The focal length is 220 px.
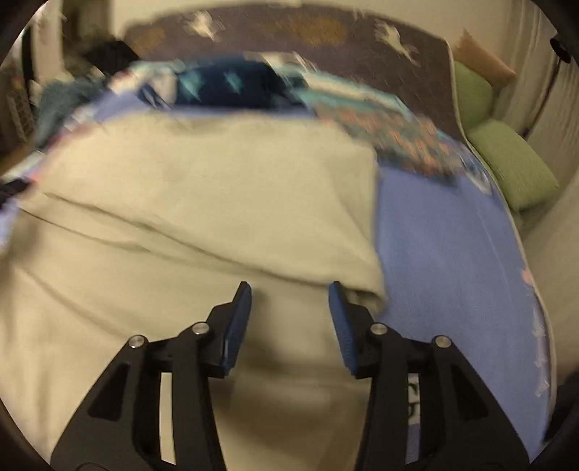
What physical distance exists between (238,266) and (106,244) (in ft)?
0.36

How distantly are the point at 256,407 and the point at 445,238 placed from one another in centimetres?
21.7

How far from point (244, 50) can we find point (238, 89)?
2.474 feet

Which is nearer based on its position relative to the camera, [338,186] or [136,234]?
[136,234]

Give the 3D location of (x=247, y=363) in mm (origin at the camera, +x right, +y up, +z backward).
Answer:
(-22, -68, -97)

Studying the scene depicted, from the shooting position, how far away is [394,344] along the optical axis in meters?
0.07

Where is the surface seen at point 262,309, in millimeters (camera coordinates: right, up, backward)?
(-15, -44, -116)

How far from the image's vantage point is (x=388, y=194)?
212 millimetres

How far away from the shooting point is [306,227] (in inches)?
6.08

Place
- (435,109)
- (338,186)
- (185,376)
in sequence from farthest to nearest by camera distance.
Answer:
(435,109)
(338,186)
(185,376)

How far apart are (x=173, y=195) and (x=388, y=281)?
0.18 m

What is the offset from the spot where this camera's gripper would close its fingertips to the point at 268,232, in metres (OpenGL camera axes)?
(-0.016, 0.034, -0.021)

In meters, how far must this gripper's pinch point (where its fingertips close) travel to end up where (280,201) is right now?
0.07

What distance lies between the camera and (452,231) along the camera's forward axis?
19.6cm

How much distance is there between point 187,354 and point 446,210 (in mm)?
278

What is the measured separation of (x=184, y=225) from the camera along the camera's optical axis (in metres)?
0.15

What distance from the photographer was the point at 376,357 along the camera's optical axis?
6.5 cm

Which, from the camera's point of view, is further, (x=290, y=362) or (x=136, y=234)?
(x=136, y=234)

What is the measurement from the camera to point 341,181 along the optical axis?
7.55 inches

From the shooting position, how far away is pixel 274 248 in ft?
0.47

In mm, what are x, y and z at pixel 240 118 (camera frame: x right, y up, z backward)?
(-65, 146, -262)

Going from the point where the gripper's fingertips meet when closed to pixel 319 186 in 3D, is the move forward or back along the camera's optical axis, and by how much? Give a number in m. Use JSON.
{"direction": "forward", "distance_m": 0.058}

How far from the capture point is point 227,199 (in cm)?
16.9

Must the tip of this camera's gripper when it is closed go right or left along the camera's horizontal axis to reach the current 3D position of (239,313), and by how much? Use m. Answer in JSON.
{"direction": "left", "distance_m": 0.024}

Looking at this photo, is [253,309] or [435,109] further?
[435,109]

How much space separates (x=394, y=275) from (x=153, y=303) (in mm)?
165

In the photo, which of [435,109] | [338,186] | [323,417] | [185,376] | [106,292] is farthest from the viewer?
[435,109]
